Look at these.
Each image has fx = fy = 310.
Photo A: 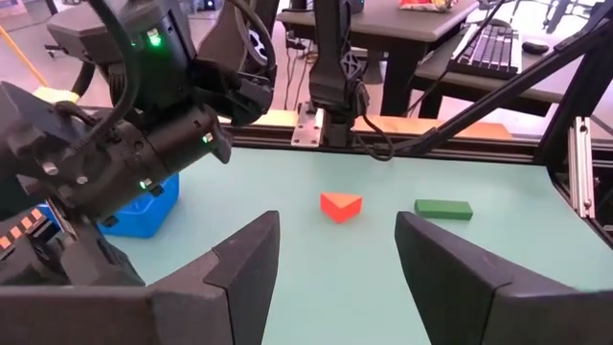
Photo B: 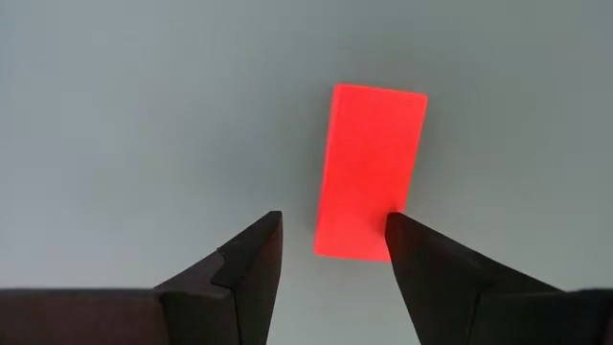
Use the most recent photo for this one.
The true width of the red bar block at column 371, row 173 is 3.2 cm.
